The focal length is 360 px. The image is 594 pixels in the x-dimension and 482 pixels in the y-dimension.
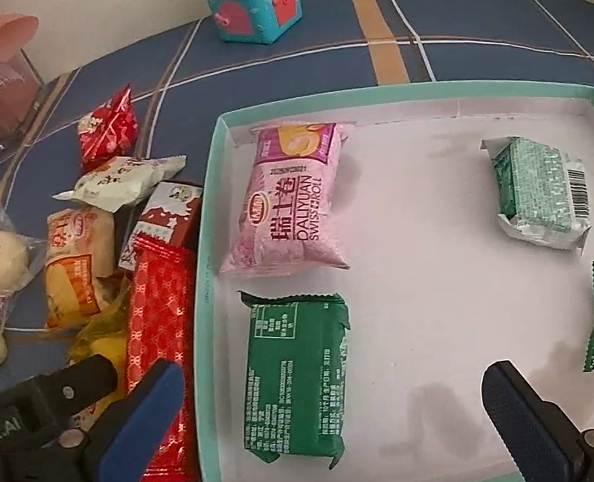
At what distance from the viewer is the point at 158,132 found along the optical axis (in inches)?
11.14

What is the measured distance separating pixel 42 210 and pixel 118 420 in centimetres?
29.5

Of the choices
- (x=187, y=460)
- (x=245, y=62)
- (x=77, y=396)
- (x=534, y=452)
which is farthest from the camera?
(x=245, y=62)

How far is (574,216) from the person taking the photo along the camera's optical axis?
15.0cm

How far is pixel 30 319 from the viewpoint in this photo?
0.225 m

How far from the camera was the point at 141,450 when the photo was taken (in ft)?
0.244

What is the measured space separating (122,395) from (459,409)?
0.160m

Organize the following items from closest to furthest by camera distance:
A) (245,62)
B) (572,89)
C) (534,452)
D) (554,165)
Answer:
(534,452)
(554,165)
(572,89)
(245,62)

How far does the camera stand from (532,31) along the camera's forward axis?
0.897ft

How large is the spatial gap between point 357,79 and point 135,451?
27.5cm

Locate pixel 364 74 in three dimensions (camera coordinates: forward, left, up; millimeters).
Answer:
(264, -51, 134)

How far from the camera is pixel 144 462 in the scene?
7.5 centimetres

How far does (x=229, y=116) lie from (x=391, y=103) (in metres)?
0.109

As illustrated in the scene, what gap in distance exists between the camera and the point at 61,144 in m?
0.320

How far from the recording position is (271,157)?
7.54 inches

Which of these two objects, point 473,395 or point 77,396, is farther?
point 473,395

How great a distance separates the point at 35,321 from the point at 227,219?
180mm

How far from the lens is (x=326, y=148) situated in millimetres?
191

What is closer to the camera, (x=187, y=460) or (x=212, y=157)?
(x=187, y=460)

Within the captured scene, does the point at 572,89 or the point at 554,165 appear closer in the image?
the point at 554,165

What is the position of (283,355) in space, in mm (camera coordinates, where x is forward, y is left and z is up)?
(150, 6, -49)

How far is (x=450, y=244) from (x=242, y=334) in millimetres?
123

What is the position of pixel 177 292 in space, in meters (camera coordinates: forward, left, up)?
(0.174, 0.060, -0.026)
